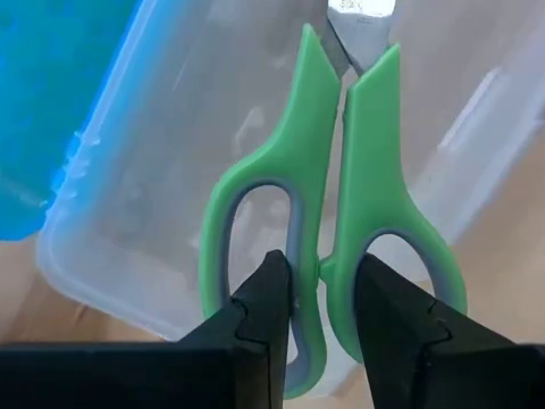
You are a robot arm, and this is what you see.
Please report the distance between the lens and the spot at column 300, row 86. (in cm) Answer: approximately 9cm
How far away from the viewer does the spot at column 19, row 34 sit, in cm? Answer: approximately 16cm
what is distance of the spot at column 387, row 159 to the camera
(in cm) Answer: approximately 9cm
